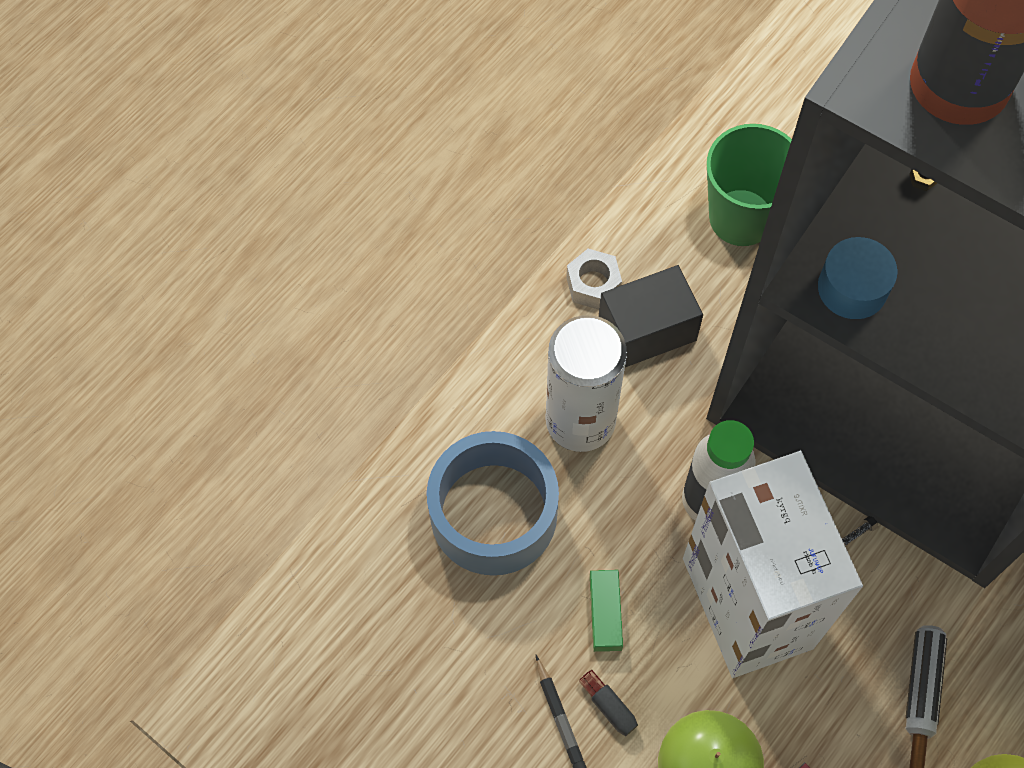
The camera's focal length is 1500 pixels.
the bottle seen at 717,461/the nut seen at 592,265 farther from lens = nut
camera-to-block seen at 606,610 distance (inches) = 41.8
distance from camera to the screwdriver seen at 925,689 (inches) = 40.7
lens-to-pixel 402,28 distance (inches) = 89.0
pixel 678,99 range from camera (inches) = 87.0
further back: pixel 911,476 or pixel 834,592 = pixel 911,476
